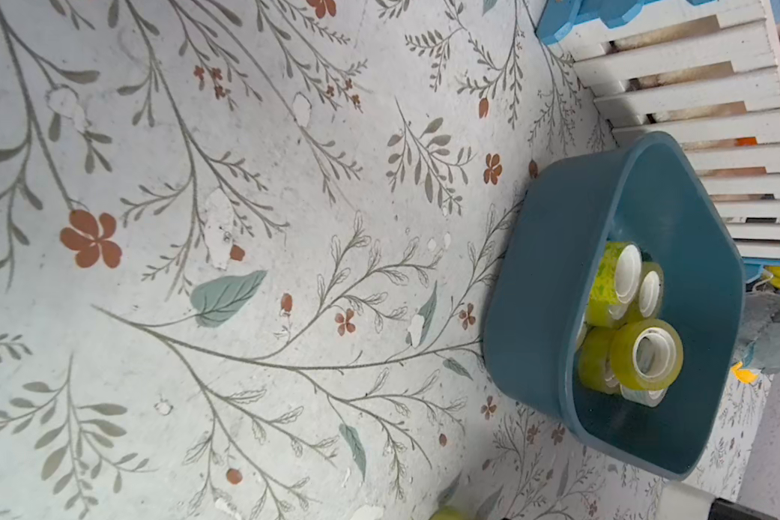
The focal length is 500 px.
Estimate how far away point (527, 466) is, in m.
0.37
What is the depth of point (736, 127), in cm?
31.8
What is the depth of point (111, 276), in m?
0.17
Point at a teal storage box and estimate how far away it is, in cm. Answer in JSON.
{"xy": [647, 195], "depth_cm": 34.2}
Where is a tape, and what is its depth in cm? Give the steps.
Location: (647, 351)
Edges: (610, 354), (682, 354)
Span in pixels = 682 - 610 = 72 px
Actual span: about 5.2 cm
Depth = focal length * actual span / span in pixels = 500 * 5.2 / 72 = 36.1 cm
